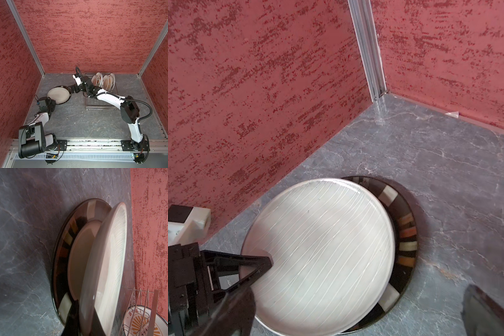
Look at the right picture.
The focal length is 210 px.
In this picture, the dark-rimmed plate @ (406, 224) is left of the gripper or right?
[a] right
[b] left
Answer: [a] right
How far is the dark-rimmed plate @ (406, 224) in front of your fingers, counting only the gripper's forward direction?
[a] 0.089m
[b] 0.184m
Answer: [b] 0.184m
